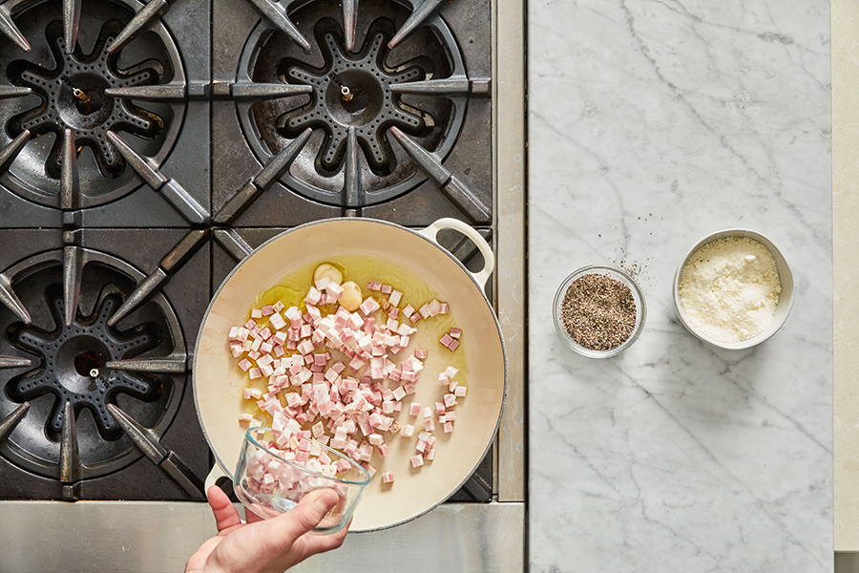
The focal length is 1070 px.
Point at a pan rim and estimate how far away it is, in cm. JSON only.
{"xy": [360, 220], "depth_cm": 103.3}
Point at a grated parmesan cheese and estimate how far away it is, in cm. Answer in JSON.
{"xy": [730, 289], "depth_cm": 103.1}
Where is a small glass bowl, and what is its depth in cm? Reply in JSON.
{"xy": [293, 481], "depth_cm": 92.0}
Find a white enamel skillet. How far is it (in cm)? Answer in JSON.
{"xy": [442, 281], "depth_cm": 105.7}
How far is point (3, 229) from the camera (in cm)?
108.5
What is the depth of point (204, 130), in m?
1.069
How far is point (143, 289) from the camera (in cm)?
106.4
